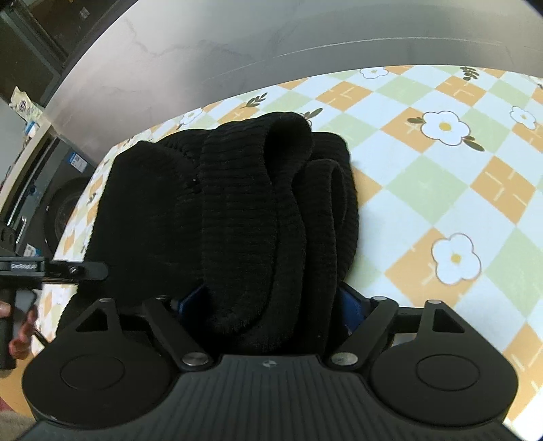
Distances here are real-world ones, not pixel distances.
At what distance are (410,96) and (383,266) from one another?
202 millimetres

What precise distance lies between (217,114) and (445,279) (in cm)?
36.8

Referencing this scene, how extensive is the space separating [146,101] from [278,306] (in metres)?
0.785

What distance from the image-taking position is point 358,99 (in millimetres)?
254

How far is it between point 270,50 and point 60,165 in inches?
41.47

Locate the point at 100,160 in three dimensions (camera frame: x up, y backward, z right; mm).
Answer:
(342, -995, -830)

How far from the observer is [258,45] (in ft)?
1.455

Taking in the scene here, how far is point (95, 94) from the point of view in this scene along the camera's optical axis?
61.9 centimetres

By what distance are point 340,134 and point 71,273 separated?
0.337 m

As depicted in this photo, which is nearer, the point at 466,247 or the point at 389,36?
the point at 466,247

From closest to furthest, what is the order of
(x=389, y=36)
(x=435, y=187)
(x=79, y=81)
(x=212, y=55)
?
(x=435, y=187) → (x=389, y=36) → (x=212, y=55) → (x=79, y=81)

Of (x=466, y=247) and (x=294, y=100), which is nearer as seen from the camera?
(x=466, y=247)

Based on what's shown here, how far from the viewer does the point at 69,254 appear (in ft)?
1.304

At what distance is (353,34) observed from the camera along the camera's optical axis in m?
0.373

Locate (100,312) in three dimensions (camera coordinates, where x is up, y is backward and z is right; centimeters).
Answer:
(-2.9, -7.3, -6.2)

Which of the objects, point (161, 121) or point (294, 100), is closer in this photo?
point (294, 100)

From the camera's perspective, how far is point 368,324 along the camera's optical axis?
76 mm

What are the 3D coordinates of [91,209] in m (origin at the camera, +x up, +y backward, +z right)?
(0.047, -0.435, -0.378)

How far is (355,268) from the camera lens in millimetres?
170

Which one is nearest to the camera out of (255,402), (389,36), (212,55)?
(255,402)

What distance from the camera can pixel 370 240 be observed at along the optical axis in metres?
0.175

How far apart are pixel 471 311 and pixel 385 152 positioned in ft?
0.496

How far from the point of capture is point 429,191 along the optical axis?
172 millimetres
